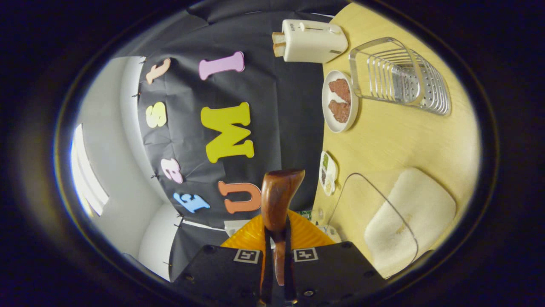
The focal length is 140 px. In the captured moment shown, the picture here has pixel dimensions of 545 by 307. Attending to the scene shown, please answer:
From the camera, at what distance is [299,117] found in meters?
0.72

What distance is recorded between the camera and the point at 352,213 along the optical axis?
0.33m

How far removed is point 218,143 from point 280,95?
1.607ft

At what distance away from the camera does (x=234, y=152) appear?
0.81 metres

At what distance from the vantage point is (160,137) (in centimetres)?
76.1

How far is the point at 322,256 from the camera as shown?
0.05 m

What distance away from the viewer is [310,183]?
34.81 inches

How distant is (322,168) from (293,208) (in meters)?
0.51

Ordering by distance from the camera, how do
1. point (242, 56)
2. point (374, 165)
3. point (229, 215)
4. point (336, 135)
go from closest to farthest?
point (374, 165), point (336, 135), point (242, 56), point (229, 215)

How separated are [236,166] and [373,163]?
2.498 feet

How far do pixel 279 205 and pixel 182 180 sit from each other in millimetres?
1087

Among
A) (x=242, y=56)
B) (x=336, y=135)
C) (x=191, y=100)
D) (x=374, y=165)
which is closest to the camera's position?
(x=374, y=165)

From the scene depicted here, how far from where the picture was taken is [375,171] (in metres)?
0.24

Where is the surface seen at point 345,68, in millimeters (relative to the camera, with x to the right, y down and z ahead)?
(204, -287, 269)

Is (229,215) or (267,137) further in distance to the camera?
(229,215)

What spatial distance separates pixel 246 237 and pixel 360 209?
34.1cm

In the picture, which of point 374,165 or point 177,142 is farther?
point 177,142

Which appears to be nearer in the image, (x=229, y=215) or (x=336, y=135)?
(x=336, y=135)

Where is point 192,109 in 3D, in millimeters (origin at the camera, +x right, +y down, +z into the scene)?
(-509, -335, 686)

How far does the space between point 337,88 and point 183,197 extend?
1324 millimetres

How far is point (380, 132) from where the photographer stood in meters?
0.21

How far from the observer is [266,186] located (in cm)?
9.2

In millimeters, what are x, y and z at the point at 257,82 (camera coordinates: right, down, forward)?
(-93, -462, 635)
